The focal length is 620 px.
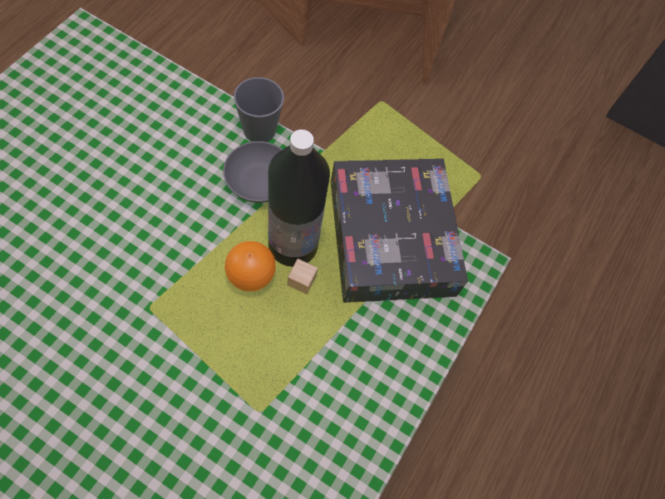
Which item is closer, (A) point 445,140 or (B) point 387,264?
(B) point 387,264

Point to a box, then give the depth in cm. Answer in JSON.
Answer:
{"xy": [396, 230], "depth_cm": 103.7}

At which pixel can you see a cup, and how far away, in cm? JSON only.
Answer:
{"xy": [258, 103], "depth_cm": 116.6}

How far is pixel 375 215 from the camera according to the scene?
1046mm

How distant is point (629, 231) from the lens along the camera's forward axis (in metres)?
2.127

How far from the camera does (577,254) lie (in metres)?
2.068

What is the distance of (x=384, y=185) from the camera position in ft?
3.524

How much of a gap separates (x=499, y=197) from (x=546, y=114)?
434 mm

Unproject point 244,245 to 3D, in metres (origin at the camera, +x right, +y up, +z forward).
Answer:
(-0.141, 0.006, 0.999)

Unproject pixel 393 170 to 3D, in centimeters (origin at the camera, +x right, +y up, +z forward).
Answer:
(10.7, 13.8, 108.9)

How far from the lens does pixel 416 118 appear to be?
7.386 ft

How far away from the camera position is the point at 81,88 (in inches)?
46.84

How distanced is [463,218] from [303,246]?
1.193 meters

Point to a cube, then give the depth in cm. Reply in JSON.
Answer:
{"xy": [302, 276], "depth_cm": 102.2}

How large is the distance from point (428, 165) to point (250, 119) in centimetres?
32.5

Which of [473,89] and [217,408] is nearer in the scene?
[217,408]

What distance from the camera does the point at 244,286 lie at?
3.261ft

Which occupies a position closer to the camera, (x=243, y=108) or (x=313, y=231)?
(x=313, y=231)

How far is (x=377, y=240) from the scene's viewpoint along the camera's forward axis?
1.026m

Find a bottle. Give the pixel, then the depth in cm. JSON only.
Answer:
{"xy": [297, 200], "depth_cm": 86.3}

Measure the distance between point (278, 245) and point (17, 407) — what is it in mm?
461
